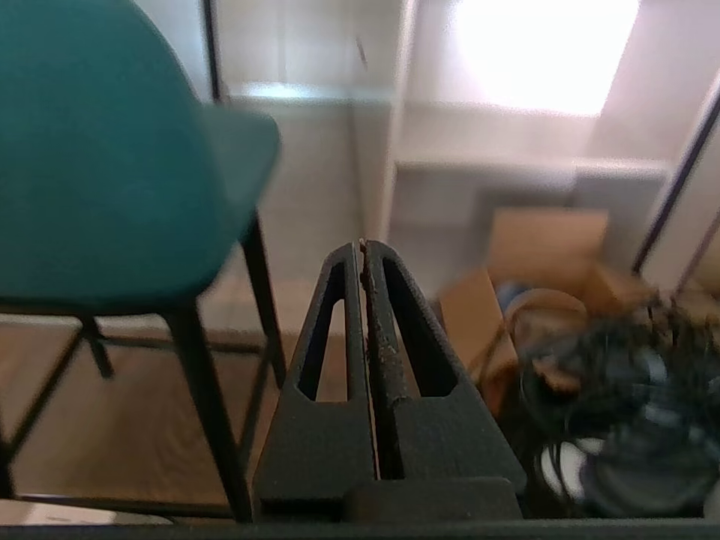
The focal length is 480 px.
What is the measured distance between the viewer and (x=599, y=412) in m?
0.653

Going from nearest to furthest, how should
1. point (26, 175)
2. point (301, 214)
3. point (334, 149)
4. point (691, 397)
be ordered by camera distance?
point (26, 175), point (691, 397), point (301, 214), point (334, 149)

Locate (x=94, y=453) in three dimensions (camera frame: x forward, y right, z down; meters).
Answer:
(0.893, -0.516, 0.357)

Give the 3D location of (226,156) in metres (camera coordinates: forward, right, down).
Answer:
(0.577, -0.162, -0.138)

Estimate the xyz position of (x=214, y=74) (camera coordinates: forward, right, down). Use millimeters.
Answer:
(2459, -756, -1017)

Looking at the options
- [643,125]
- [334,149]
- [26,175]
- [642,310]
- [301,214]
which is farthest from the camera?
[334,149]

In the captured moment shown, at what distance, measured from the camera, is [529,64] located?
1.154m

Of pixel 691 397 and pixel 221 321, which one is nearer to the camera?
pixel 691 397

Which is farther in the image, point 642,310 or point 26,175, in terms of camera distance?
point 642,310

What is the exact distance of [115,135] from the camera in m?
0.311

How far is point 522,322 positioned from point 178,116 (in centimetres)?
79.3

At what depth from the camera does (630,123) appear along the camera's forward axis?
110.9cm

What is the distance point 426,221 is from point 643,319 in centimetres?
70.8

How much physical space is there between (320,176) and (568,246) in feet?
3.494

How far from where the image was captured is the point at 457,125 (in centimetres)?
109.6

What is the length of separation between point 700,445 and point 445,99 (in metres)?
0.889

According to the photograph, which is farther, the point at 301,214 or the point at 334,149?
the point at 334,149

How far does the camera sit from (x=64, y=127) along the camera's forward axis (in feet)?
0.972

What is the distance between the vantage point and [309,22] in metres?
2.393

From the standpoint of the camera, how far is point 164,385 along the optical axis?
1.031 m

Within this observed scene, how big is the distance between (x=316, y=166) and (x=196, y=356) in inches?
60.11

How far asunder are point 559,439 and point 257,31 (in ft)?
7.860

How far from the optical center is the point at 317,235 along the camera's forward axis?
1.564 m
